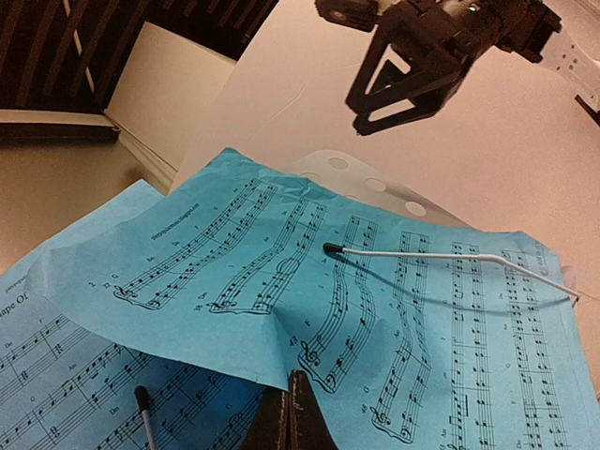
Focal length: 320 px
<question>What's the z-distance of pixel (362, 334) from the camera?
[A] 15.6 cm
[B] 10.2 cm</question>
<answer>[A]</answer>
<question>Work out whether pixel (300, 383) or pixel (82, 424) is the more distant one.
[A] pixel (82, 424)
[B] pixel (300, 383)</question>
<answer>[A]</answer>
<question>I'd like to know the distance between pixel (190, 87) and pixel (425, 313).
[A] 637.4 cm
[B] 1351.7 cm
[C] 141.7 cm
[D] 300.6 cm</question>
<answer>[C]</answer>
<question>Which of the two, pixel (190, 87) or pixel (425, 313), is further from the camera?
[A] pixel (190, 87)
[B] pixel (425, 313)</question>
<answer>[A]</answer>
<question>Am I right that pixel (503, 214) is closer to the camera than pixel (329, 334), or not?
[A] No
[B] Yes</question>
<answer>[A]</answer>
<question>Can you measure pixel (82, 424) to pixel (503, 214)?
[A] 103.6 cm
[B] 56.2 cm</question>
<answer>[B]</answer>
